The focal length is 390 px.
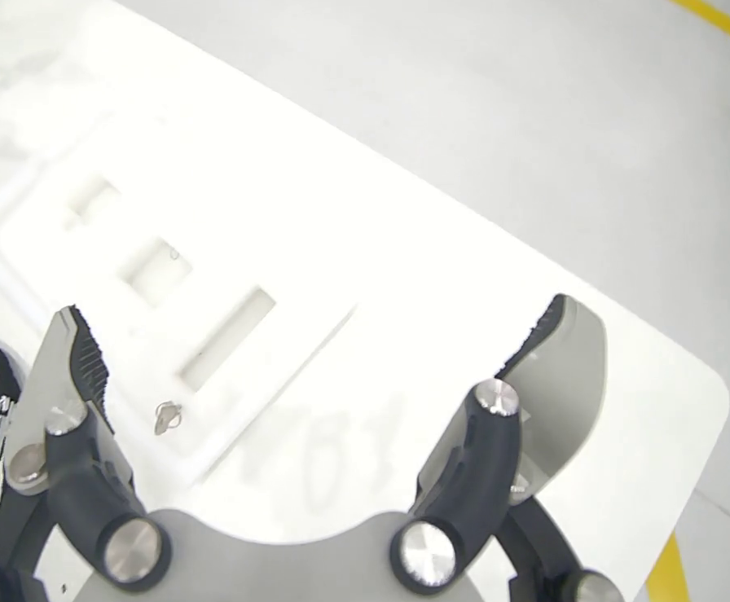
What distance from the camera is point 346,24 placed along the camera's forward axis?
112.7 cm

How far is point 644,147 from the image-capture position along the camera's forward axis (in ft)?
3.846

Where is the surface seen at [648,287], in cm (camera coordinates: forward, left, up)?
(107.9, -70.7, 3.2)

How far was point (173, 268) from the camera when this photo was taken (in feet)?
1.039

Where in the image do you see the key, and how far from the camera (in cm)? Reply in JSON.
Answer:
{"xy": [168, 416], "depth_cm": 31.6}

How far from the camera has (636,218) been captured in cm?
111.8

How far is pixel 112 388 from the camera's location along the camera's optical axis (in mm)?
313

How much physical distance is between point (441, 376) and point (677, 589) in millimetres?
1069

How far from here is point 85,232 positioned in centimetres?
31.5

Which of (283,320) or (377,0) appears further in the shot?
(377,0)

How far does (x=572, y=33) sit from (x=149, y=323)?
1488 millimetres

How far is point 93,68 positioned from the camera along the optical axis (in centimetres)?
35.8

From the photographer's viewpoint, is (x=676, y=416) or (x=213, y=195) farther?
(x=676, y=416)

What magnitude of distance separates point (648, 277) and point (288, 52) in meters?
1.155

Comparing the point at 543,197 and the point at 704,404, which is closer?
the point at 704,404

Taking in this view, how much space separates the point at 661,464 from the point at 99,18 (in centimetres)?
71.5

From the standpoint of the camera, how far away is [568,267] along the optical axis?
1.058 meters

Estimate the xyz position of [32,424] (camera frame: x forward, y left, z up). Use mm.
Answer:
(76, 75, -29)
